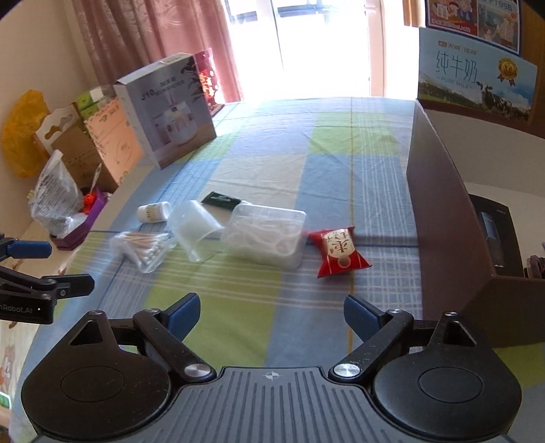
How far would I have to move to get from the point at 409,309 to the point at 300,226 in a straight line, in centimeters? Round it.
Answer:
About 13 centimeters
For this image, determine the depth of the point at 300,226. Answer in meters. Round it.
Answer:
About 0.24 meters
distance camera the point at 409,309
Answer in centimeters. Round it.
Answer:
About 19 centimeters
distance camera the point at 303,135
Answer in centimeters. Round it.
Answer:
About 40 centimeters
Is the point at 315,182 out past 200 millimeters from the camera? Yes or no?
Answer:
Yes
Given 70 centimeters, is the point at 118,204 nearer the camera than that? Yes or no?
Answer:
Yes
